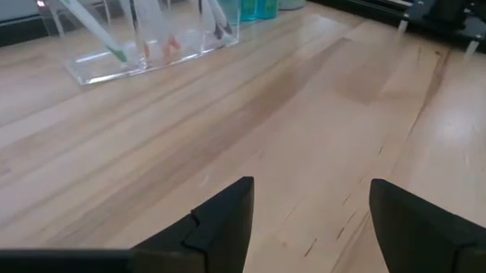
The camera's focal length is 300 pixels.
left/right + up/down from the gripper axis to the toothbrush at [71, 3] Left by 19.3 centimeters, up by 7.8 centimeters
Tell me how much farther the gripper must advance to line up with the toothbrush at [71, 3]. 18.0 centimeters
